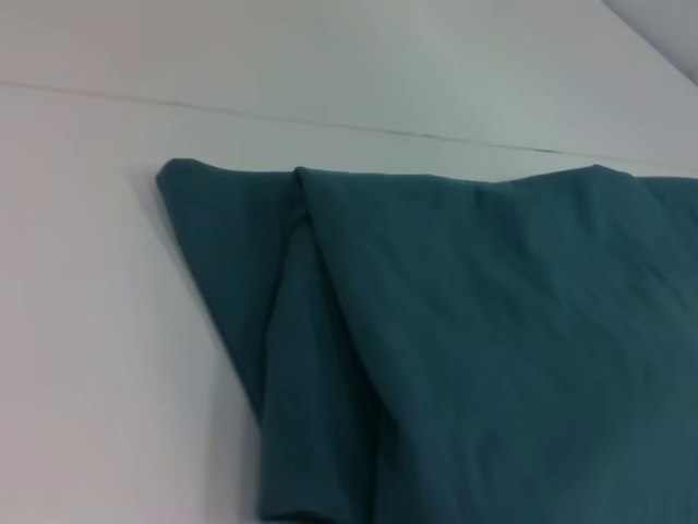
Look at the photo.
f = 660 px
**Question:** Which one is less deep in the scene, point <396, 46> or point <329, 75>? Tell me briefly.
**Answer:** Point <329, 75> is the nearer one.

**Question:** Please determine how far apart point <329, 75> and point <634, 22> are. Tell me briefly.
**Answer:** Estimated: 70.9 cm.

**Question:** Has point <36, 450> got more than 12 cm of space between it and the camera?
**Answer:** yep

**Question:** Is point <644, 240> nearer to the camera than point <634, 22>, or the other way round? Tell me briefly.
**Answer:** Point <644, 240> is closer.

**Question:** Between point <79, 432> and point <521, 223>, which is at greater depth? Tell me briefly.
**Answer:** My answer is point <521, 223>.

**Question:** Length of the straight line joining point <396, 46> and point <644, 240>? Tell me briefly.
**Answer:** Roughly 24.0 cm.

